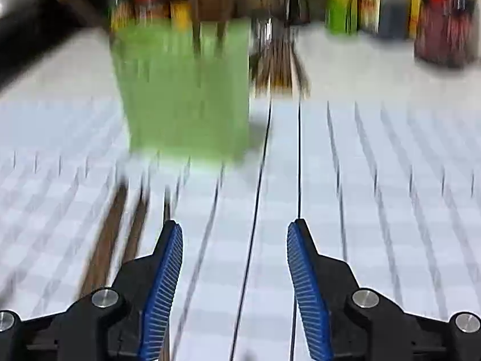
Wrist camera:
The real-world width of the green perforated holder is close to one hundred thirty-eight millimetres.
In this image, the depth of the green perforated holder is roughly three hundred forty-seven millimetres.
